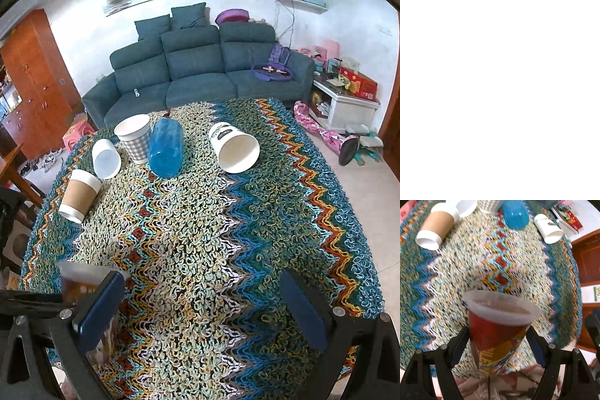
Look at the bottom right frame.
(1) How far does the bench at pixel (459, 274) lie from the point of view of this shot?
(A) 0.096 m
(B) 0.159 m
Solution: B
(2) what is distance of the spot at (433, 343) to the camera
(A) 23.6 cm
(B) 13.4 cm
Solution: B
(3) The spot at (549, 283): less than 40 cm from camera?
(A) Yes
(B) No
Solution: A
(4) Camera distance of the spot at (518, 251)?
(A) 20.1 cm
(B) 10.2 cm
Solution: A
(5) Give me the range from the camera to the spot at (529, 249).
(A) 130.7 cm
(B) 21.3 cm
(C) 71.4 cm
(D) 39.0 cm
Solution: B
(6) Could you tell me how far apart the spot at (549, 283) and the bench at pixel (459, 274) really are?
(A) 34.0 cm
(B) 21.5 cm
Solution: B
